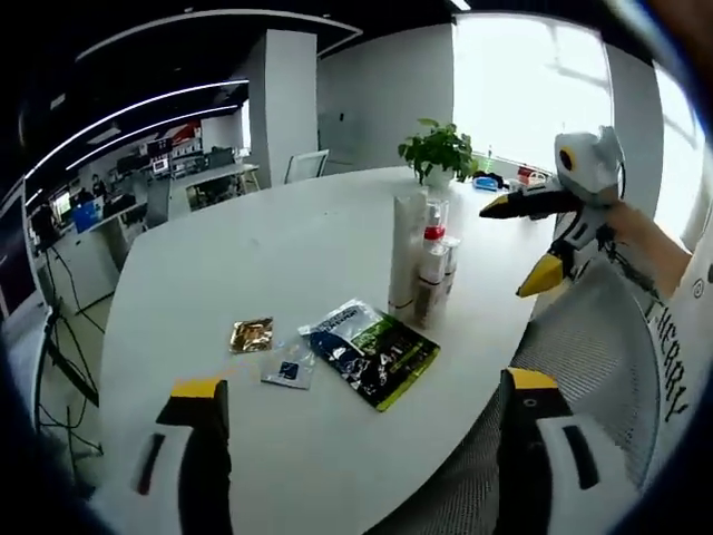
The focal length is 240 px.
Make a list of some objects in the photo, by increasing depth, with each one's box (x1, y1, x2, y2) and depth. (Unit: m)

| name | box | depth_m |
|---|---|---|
| small silver packet | [261, 335, 316, 390] | 0.265 |
| clear plastic bottle | [423, 198, 449, 249] | 0.284 |
| small silver packet | [229, 318, 273, 353] | 0.302 |
| green potted plant | [398, 118, 477, 188] | 0.920 |
| blue object | [472, 177, 498, 192] | 1.150 |
| white chair | [285, 149, 329, 184] | 1.349 |

